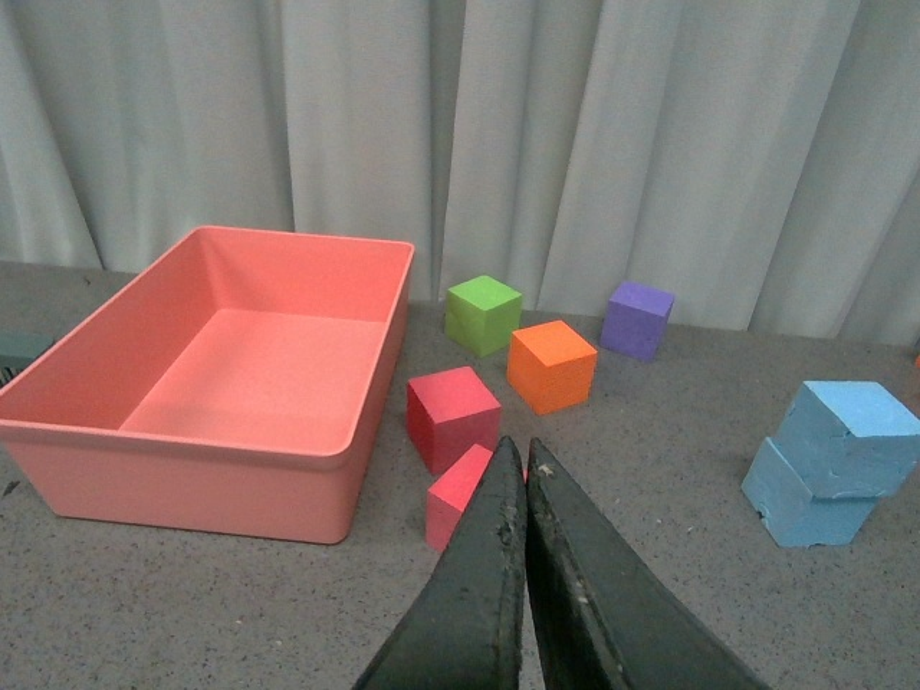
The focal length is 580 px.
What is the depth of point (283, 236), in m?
0.633
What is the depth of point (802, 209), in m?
0.647
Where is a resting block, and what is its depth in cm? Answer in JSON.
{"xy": [634, 327], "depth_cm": 63.1}
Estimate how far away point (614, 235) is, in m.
0.666
